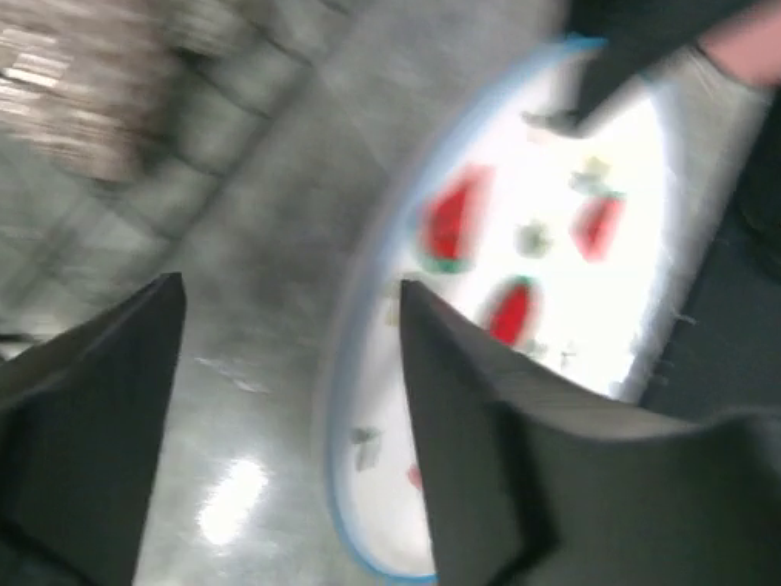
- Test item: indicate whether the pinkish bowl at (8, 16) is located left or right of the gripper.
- left
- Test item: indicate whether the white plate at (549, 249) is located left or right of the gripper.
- right
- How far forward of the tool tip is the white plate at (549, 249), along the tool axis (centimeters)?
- 6.0 cm
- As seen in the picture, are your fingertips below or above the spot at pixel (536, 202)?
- below
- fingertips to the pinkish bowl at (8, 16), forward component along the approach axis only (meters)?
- 0.139 m
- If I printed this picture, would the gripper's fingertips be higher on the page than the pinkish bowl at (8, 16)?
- no
